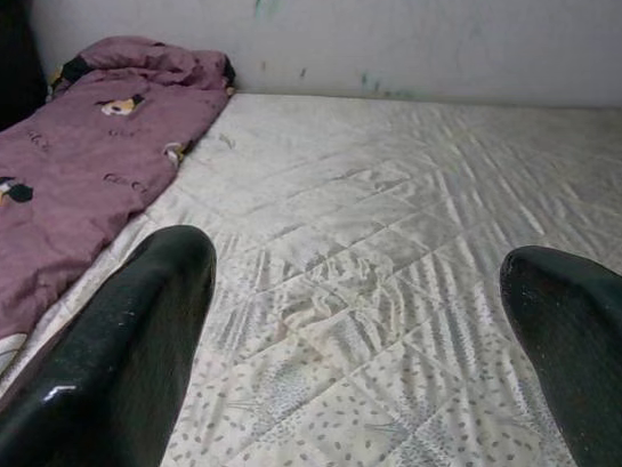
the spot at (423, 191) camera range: 35.6 in.
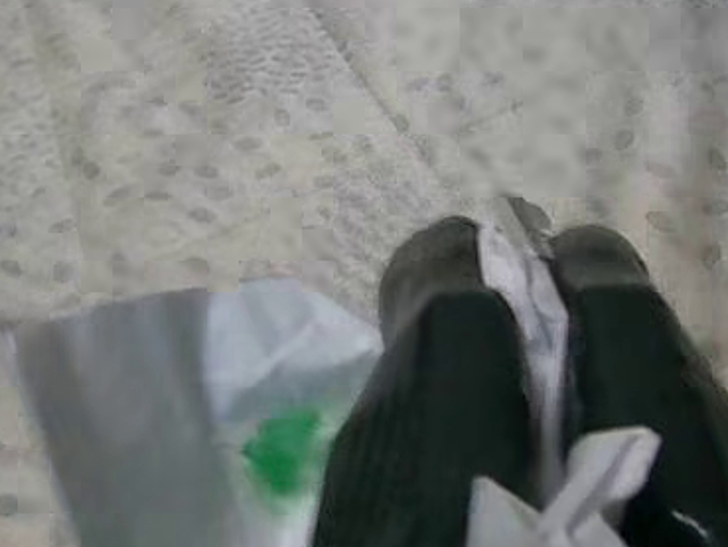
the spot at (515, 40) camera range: 10.7 in.
